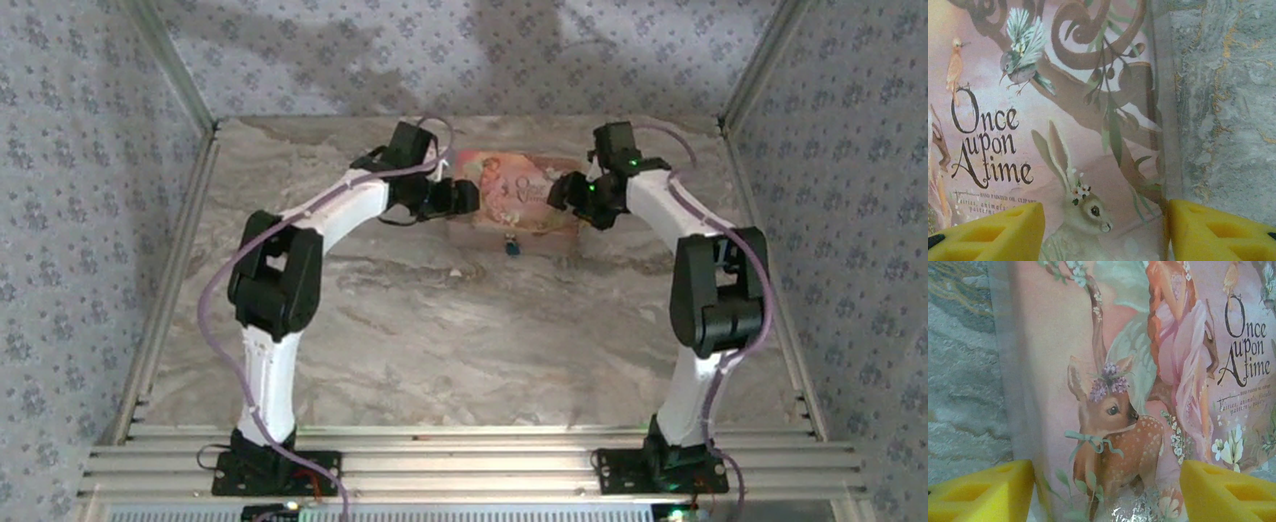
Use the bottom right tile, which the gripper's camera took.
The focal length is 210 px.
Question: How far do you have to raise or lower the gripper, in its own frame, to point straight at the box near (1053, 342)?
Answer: up: 5.6cm

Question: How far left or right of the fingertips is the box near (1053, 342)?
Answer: left: 1.9cm

